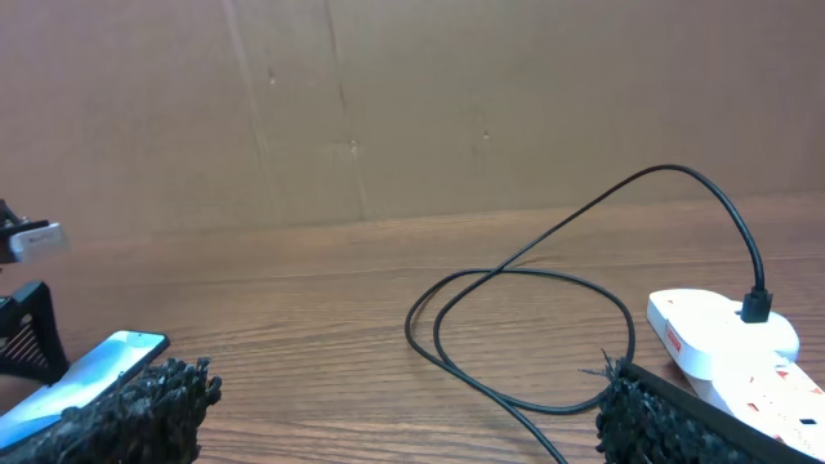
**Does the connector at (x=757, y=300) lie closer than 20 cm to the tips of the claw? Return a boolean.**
false

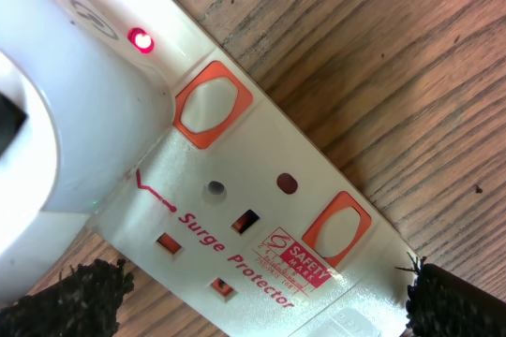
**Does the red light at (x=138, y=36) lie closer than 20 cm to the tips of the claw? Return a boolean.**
true

